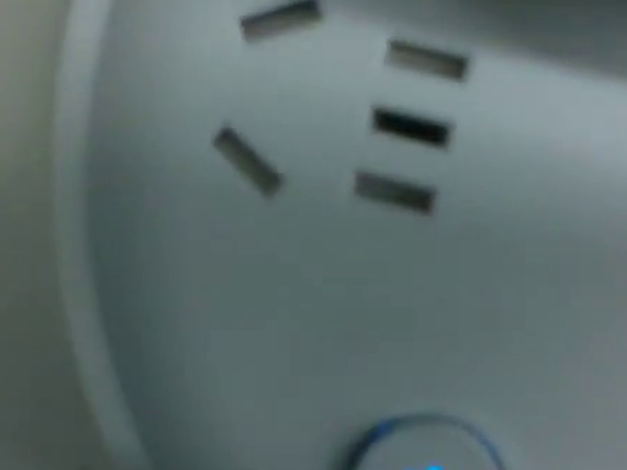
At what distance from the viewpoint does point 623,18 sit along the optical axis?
5.05 inches

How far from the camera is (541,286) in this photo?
132 mm

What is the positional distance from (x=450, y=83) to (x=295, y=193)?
19 millimetres

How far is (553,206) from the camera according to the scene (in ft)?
0.430

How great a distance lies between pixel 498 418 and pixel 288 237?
1.16 inches

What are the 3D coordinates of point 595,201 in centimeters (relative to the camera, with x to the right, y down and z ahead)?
(2.9, -0.3, 13.1)

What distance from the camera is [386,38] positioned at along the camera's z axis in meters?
0.131

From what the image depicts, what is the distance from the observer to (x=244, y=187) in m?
0.135

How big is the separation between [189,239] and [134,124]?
1.3 cm

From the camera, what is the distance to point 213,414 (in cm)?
13.9

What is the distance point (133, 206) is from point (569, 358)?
0.049 meters

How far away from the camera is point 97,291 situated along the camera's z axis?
0.139 metres

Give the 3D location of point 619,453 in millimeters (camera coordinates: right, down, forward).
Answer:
(32, 23, 133)

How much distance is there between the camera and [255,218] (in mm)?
135

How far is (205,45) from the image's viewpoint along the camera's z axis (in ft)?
0.437

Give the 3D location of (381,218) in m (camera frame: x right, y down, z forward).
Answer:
(0.007, -0.002, 0.133)

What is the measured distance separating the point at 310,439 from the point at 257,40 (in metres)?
0.043
